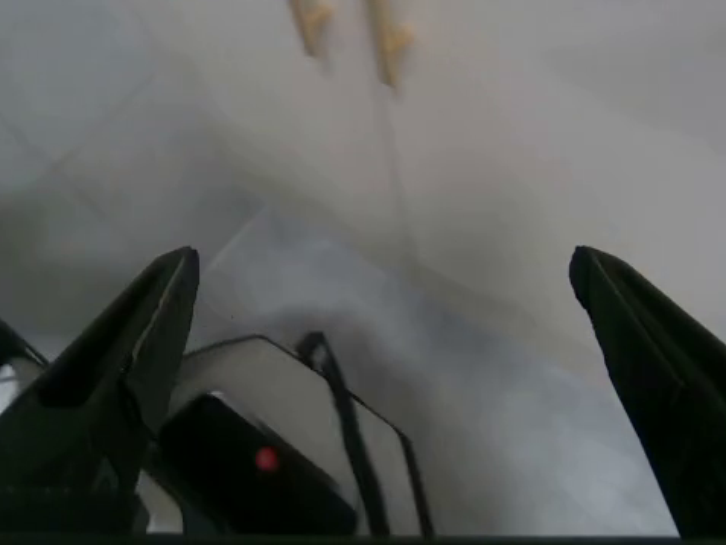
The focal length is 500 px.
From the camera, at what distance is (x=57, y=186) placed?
2.384ft

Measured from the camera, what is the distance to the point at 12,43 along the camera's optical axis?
1.963ft

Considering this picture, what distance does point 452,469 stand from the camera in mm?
743

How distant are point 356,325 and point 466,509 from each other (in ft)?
1.07

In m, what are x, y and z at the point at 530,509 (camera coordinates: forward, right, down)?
(0.700, 0.234, 0.332)

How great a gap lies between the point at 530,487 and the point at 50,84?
86.4 cm

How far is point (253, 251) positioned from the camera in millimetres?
964

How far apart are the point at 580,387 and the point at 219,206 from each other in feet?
2.38

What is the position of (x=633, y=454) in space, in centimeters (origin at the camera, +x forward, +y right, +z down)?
(68.7, 37.1, 24.9)

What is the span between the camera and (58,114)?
2.230 feet

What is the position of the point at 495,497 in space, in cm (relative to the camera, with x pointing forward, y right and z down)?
(71.7, 18.9, 32.3)

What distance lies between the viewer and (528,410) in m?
0.73

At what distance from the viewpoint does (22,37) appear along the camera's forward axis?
603mm

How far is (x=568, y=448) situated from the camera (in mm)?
706

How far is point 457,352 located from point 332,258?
0.28m

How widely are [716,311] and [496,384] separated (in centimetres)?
36.8

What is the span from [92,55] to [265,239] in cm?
41.9

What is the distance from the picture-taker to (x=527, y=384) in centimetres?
74.2
